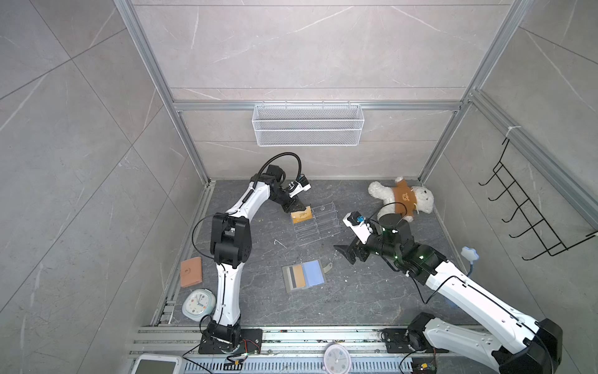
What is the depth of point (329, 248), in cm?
96.8
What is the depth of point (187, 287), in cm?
87.0
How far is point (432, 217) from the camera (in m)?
1.082
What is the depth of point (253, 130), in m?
0.900
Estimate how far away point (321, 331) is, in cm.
78.2
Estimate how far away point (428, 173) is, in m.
1.220
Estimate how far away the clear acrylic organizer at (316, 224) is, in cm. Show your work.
Opposite edges: (311, 209), (321, 238)
Actual span ≈ 13.8 cm
Span in the image = √((321 - 311)² + (238 - 209)²) = 31 px
Focal length ≈ 230 px
Depth = focal length × actual span / span in the image = 230 × 13.8 / 31 = 102.4 cm
